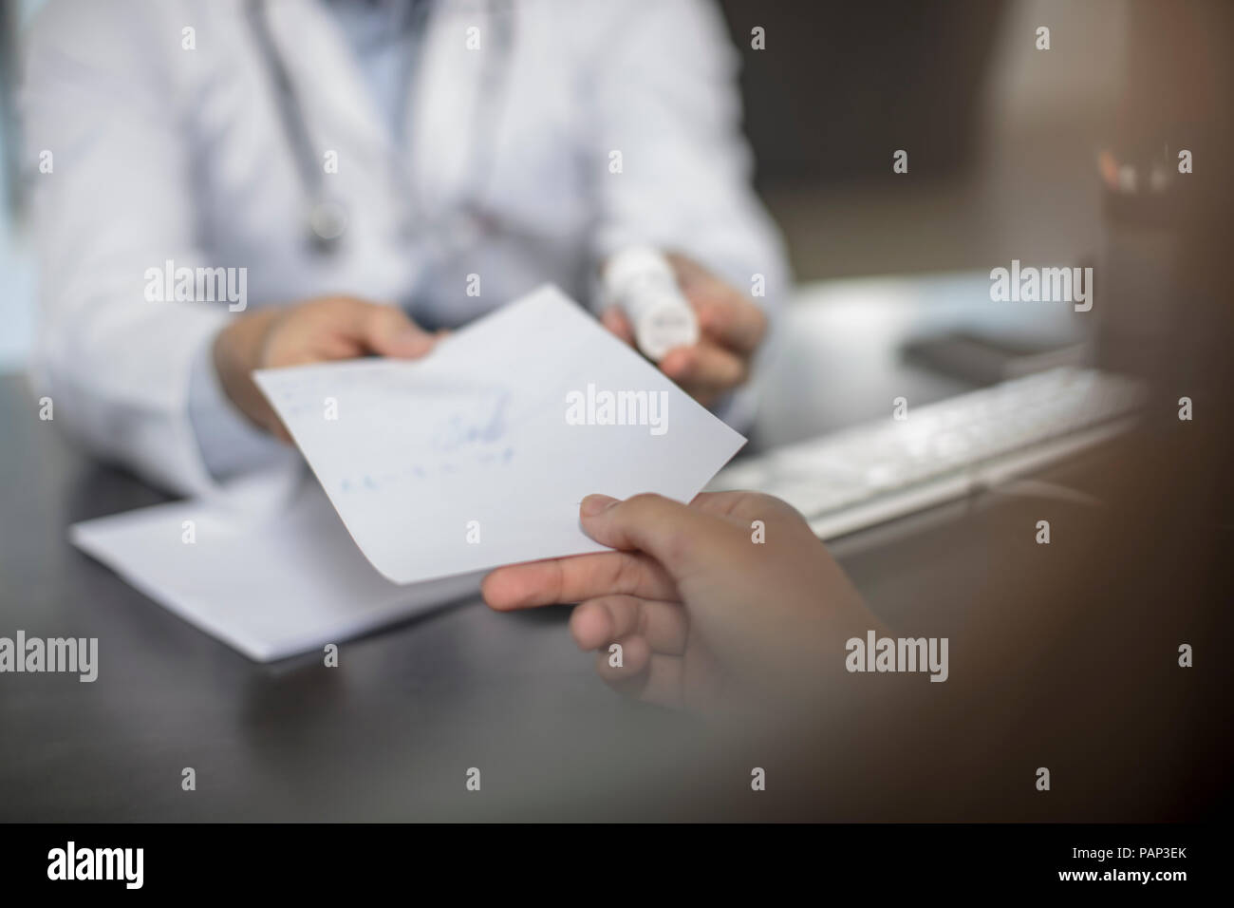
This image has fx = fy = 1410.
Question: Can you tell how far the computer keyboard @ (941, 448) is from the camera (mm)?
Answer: 862 mm

